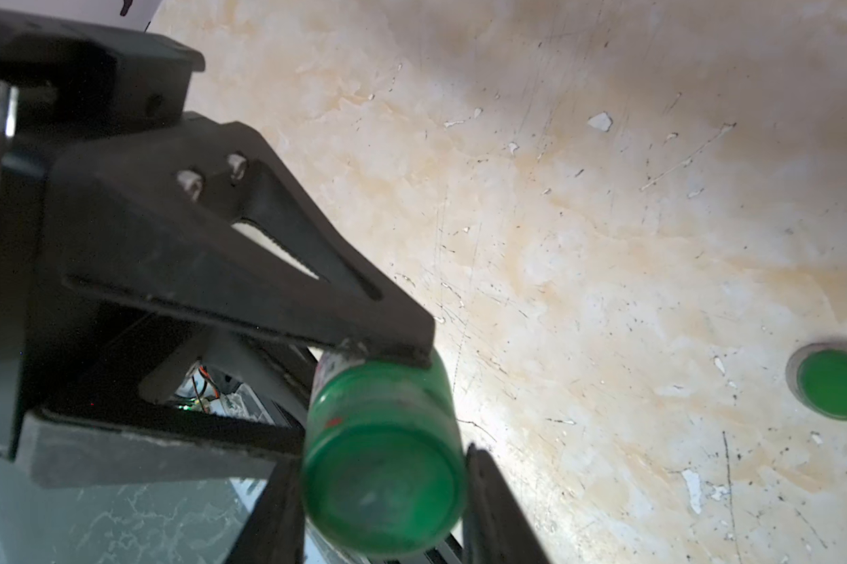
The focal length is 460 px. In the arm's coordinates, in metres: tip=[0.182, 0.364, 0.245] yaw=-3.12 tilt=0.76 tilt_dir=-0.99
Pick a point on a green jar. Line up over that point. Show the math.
Green jar: pixel (381, 454)
Where the gripper would land: (379, 480)
Gap right in the image ≈ 0.005 m
Gap up in the image ≈ 0.008 m
Image right, in the arm's axes = (cos(yaw), sin(yaw)) = (cos(-3.12), sin(-3.12)) = (-1.000, -0.022)
Image up, in the arm's axes = (-sin(yaw), cos(yaw)) = (0.022, -1.000)
Move = gap right * image right + gap up * image up = 0.005 * (-1.000, -0.022) + 0.008 * (0.022, -1.000) = (-0.005, -0.008) m
Goal = tip + move = (0.182, 0.364) + (-0.005, -0.008) = (0.177, 0.356) m
Length of the move = sqrt((-0.005)^2 + (-0.008)^2) = 0.009 m
Lined up before the move (within 0.02 m)? 0.009 < 0.02, so yes
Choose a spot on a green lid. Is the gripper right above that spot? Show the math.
Green lid: pixel (838, 383)
Where the gripper would land: (379, 480)
Gap right in the image ≈ 0.143 m
Gap up in the image ≈ -0.003 m
Image right, in the arm's axes = (cos(yaw), sin(yaw)) = (cos(-3.12), sin(-3.12)) = (-1.000, -0.022)
Image up, in the arm's axes = (-sin(yaw), cos(yaw)) = (0.022, -1.000)
Move = gap right * image right + gap up * image up = 0.143 * (-1.000, -0.022) + (-0.003) * (0.022, -1.000) = (-0.143, 0.000) m
Goal = tip + move = (0.182, 0.364) + (-0.143, 0.000) = (0.039, 0.364) m
Length of the move = sqrt((-0.143)^2 + 0.000^2) = 0.143 m
Lined up (within 0.02 m)? 0.143 >= 0.02, so no
